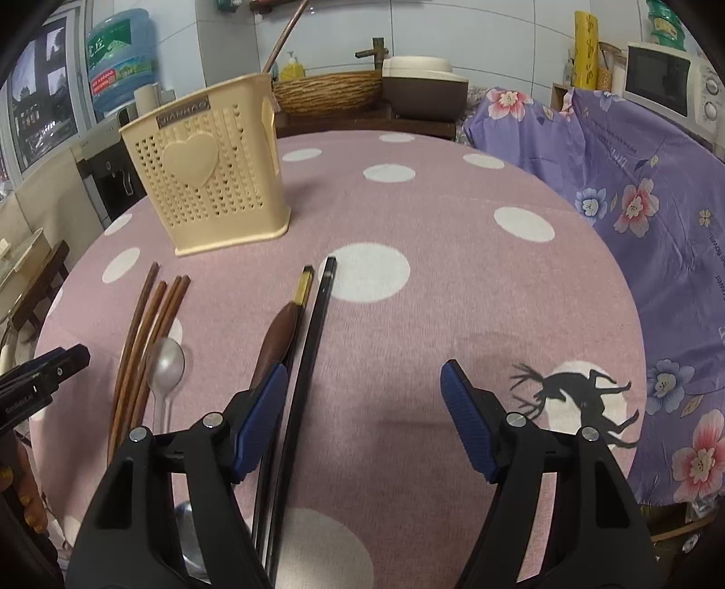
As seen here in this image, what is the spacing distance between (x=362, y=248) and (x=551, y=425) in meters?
0.194

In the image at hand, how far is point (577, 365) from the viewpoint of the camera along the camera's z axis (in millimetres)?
139

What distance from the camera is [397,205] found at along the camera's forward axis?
0.286 m

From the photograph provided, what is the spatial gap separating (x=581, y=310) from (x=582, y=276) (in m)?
0.047

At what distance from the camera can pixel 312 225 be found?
26.8 centimetres

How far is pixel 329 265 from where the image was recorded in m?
0.211

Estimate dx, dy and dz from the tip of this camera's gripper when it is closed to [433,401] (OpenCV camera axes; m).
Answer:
(0.037, 0.022, 0.009)

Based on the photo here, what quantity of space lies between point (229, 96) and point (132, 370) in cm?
21.9

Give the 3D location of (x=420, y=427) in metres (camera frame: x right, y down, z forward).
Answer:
(0.029, 0.069, 0.129)

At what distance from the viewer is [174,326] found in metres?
0.184

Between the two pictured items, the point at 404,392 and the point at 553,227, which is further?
the point at 553,227

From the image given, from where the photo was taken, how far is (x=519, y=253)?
22.1 centimetres

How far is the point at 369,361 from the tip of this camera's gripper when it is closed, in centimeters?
3.0

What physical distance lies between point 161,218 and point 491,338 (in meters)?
0.307

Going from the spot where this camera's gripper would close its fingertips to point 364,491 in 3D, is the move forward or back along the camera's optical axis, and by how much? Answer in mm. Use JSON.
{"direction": "back", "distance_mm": 22}

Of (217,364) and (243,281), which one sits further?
(243,281)

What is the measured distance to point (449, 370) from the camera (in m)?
0.105

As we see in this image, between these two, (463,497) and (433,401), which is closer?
(463,497)

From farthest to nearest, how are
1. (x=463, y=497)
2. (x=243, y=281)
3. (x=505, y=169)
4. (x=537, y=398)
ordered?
(x=505, y=169) > (x=243, y=281) > (x=537, y=398) > (x=463, y=497)

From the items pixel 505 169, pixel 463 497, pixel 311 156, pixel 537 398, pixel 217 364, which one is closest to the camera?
pixel 463 497

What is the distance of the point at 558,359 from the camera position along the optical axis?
145 millimetres

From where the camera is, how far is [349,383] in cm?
15.0

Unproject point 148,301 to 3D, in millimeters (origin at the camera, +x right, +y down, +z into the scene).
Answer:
(-205, 9, 208)

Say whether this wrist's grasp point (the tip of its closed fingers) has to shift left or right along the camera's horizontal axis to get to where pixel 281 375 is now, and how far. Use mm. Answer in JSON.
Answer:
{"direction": "left", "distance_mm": 34}

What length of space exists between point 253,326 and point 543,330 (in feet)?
0.661

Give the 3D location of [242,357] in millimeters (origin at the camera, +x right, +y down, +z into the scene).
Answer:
(-78, 42, 164)

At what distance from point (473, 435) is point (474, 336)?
0.097m
